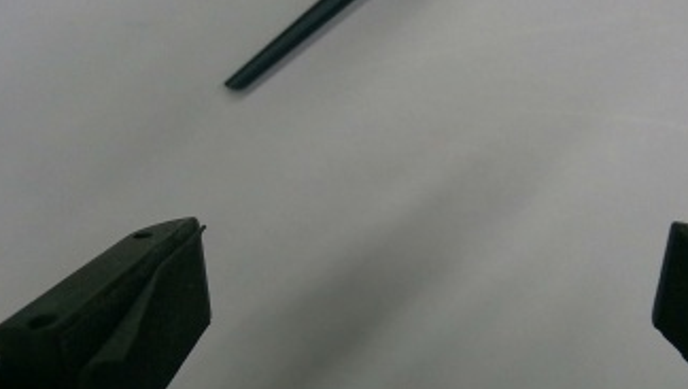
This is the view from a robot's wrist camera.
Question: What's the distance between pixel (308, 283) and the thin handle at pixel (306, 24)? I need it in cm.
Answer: roughly 7.9 cm

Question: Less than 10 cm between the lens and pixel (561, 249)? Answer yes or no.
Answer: No

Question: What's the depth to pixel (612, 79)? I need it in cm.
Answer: That's 15.0 cm.

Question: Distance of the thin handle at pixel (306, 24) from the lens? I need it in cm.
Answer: Around 14.3 cm.

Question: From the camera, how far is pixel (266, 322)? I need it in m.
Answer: About 0.142 m from the camera.

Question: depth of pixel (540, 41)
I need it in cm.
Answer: Somewhere near 14.9 cm.

